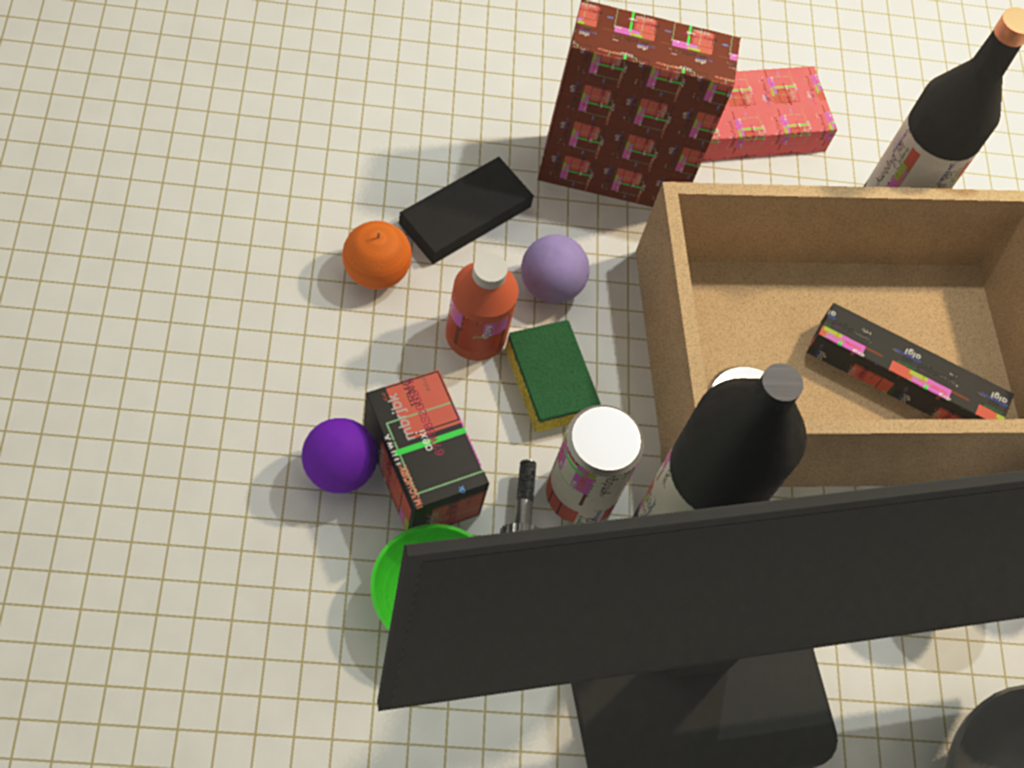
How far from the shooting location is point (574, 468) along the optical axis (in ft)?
3.639

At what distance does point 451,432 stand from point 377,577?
0.138 meters

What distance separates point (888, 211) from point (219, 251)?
0.650m

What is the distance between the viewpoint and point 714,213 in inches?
50.00

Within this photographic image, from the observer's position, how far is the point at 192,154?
1.328m

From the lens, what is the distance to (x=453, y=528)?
1.143m

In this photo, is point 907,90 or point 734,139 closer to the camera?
point 734,139

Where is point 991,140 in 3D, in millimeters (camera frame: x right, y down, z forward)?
(535, -272, 1477)

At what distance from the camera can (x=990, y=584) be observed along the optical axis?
99.1 centimetres

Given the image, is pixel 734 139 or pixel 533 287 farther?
pixel 734 139

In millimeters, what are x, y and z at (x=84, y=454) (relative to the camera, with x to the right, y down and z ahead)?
(-377, 62, 1169)

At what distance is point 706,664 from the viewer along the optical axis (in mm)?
1112

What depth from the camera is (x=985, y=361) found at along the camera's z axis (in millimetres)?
1337

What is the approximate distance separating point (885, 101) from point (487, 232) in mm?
496

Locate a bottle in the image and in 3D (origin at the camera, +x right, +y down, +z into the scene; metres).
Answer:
(733, 446), at (0.162, 0.046, 0.971)

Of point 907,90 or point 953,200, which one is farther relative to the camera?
point 907,90

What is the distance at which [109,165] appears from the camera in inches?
51.53

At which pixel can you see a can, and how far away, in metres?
(594,464), 1.095 metres

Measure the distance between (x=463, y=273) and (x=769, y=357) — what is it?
32.5cm
